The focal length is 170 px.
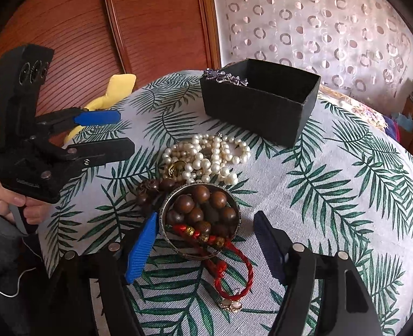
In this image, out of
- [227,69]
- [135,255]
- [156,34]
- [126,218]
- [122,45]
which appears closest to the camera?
[135,255]

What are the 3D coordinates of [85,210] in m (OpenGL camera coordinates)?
(-0.137, -0.047, -0.147)

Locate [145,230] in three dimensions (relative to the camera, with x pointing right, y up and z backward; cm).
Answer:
(-3.6, -3.7, -8.9)

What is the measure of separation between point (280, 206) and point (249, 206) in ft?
0.090

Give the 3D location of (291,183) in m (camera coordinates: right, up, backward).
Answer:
(0.077, -0.014, -0.138)

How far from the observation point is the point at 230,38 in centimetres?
166.4

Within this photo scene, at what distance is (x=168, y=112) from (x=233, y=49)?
2.151 metres

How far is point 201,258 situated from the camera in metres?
0.105

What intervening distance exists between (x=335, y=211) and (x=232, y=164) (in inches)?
4.32

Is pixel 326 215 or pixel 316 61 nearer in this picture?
pixel 326 215

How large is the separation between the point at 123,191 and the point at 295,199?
0.168 metres

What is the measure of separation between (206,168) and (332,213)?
120mm

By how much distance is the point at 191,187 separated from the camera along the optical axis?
122 millimetres

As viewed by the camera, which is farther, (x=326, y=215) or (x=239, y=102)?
(x=239, y=102)

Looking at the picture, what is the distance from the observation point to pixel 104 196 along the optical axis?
0.157 meters

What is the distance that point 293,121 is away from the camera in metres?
0.138

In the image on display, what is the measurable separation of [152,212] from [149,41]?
1.000 m

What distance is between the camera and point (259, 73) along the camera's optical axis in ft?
0.774

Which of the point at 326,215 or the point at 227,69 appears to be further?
the point at 227,69

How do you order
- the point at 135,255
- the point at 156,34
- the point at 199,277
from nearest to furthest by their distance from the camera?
the point at 135,255
the point at 199,277
the point at 156,34

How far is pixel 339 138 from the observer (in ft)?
0.545

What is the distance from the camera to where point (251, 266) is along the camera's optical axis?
0.090 m

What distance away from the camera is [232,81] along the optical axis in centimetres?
16.3
